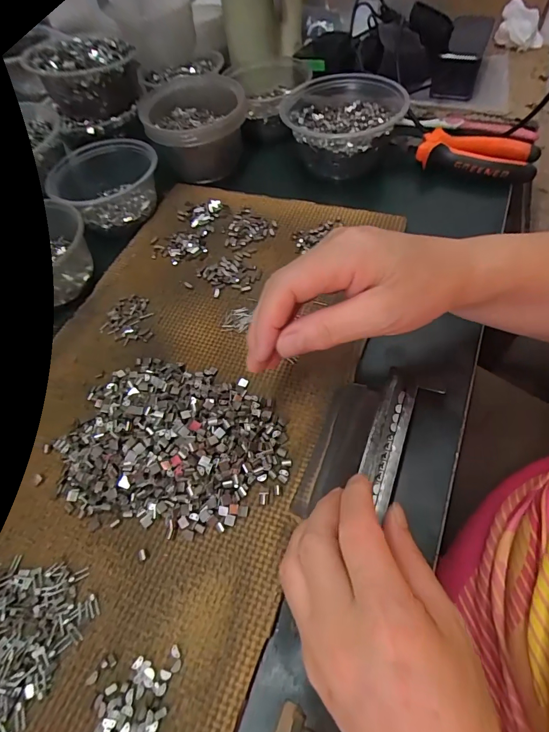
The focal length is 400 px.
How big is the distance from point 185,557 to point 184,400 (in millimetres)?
102

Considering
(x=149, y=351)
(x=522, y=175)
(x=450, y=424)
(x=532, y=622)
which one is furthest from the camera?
(x=522, y=175)

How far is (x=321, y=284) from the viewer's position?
210 mm

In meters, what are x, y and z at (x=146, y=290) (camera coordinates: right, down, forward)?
(-0.121, -0.071, 0.381)

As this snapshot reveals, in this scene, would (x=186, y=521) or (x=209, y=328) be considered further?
(x=209, y=328)

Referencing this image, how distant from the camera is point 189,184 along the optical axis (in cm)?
47.1

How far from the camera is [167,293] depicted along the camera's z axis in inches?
14.91

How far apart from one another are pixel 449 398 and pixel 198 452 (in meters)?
0.185

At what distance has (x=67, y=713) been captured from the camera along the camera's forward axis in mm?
212

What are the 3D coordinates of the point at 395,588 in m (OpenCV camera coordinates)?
(0.052, 0.097, 0.175)

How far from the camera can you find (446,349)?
0.314 metres

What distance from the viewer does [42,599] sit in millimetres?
243

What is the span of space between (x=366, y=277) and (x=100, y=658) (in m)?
0.253

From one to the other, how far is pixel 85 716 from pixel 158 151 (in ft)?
1.551

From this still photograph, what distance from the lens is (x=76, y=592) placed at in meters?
0.245

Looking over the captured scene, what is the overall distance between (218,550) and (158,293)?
0.235 meters

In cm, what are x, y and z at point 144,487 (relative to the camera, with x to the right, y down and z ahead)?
(-8.5, 8.0, 26.5)

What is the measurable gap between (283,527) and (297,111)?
0.453 m

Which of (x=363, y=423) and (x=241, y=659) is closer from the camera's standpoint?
(x=241, y=659)

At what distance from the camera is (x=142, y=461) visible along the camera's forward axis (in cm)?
26.8

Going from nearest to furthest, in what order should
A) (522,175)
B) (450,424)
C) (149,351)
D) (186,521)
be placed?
(186,521) < (450,424) < (149,351) < (522,175)

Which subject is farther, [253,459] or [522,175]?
[522,175]

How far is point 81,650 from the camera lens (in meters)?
0.228
